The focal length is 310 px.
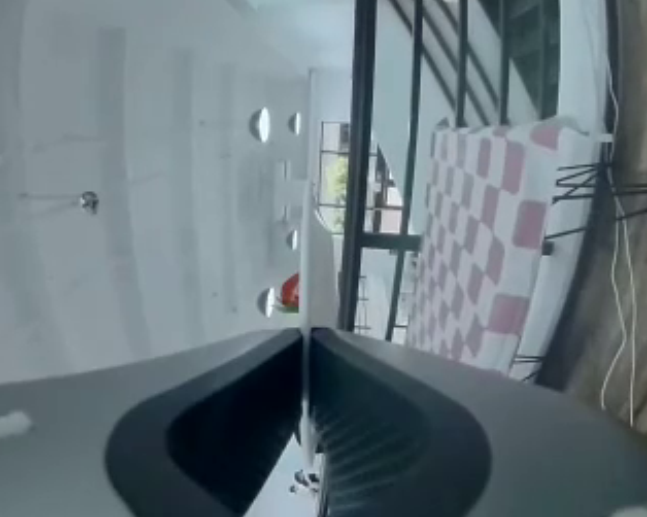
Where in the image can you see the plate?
[303, 375]

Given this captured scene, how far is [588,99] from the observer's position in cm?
94.6

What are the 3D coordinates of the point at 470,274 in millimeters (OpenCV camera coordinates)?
(354, 49, 730)

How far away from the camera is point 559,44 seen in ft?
3.231

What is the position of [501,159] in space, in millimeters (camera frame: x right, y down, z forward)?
(364, -186, 560)

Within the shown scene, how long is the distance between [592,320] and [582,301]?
0.099 metres

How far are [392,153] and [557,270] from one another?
1.718 m

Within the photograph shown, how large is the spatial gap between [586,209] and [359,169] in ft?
3.301

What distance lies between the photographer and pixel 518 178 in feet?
1.662

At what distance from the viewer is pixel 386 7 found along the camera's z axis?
2114 mm

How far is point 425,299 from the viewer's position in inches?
44.33

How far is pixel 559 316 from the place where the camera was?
4.339 feet

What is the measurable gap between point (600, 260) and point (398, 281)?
88.9 centimetres

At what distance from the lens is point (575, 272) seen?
122.5 centimetres

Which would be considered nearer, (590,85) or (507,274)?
(507,274)

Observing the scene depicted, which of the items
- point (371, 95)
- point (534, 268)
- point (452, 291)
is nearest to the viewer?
point (534, 268)

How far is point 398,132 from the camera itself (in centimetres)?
251.9

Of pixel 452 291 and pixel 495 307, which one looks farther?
pixel 452 291
